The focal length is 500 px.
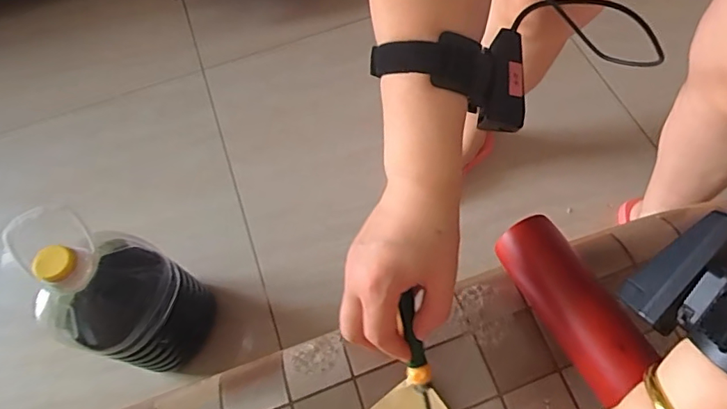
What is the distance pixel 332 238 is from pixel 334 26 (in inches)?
21.33

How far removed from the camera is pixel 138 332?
0.674 m

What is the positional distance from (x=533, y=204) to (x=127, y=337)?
69.7cm

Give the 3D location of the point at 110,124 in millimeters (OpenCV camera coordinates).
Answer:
(-538, -173, 1098)

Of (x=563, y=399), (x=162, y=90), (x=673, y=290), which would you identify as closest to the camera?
(x=673, y=290)

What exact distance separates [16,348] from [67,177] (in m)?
0.337

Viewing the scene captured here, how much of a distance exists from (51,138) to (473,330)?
0.982 meters

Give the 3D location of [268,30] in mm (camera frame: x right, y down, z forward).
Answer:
(-218, -401, 1151)

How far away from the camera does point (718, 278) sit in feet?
0.781

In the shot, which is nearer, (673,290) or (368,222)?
(673,290)

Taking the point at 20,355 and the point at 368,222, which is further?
the point at 20,355

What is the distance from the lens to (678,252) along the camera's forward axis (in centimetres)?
25.9

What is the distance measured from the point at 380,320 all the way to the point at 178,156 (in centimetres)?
89.1

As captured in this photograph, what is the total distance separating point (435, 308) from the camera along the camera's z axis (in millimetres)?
340

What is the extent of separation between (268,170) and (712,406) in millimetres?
890

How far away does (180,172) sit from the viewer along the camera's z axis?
1.076 m

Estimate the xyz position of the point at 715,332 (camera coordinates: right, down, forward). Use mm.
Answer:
(153, 55, 214)

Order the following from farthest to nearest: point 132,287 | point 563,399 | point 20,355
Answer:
point 20,355 → point 132,287 → point 563,399

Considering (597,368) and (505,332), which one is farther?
(505,332)

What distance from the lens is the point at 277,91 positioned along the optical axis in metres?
1.103

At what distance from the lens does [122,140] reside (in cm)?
109.8

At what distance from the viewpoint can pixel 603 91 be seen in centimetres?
99.3

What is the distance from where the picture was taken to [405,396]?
38.6 centimetres
